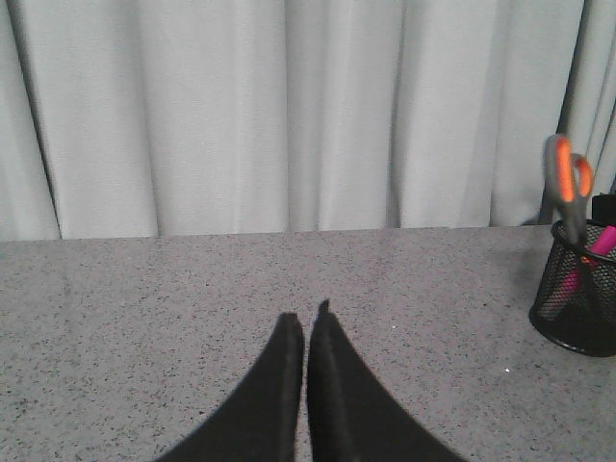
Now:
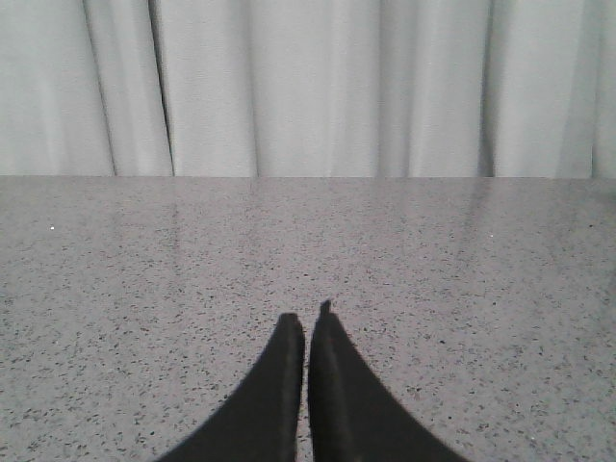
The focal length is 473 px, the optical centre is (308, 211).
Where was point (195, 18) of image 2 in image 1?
[76, 74]
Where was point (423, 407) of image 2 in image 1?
out of view
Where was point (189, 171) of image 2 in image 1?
[77, 234]
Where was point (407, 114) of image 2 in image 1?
[316, 168]
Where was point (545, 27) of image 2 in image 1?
[449, 89]
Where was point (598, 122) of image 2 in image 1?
[496, 173]
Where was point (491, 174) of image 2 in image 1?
[398, 226]
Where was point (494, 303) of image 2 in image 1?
hidden
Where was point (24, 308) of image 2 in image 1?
out of view
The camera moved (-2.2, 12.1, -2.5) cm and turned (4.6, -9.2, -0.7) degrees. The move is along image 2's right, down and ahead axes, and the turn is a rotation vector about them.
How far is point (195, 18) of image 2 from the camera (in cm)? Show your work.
Match in image 1: (76, 74)
Lens distortion: small
Corrected for the turn = (76, 74) rotated by (-4.6, 9.2, 0.7) degrees = (169, 119)
Disparity in y = 119 − 18 = 101 px
Pixels from centre = 119 − 211 = -92 px
Depth = (focal length × move down − pixels from centre × move ahead) ÷ disparity = (473 × 12.1 − (-92) × (-2.5)) ÷ 101 = (5723.3 − 230) ÷ 101 = 5493.3 ÷ 101 = 54.4 cm
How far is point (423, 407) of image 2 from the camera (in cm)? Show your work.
Match in image 1: out of view, so can't triangulate
Depth by eye ≈ 23.5 cm
